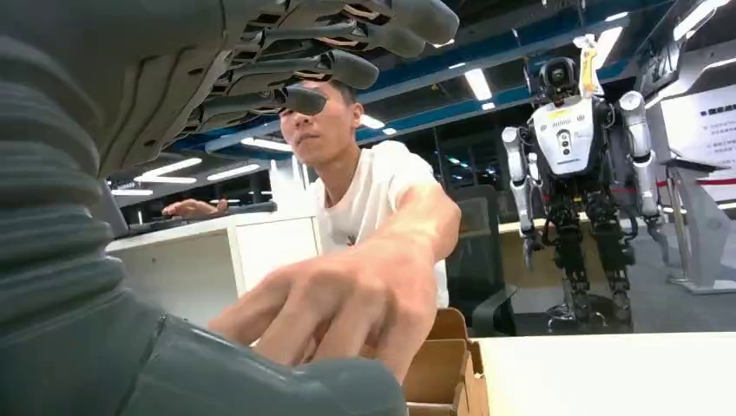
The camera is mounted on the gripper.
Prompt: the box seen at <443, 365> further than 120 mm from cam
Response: yes

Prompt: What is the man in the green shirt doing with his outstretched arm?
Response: His shirt is white; he's reaching toward you.

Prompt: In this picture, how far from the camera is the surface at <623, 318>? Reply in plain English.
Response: The depth is 1885 mm.

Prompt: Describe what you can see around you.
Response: A man in a white shirt is reaching forward over a brown container beside a pale work surface, with dark robotic fingers and a ribbed grey part close to the camera. Behind him, a white and black humanoid robot stands in an indoor space with bright ceiling lights. An office chair and a white cabinet are also visible.

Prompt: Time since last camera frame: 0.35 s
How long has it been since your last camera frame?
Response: 0.35 seconds

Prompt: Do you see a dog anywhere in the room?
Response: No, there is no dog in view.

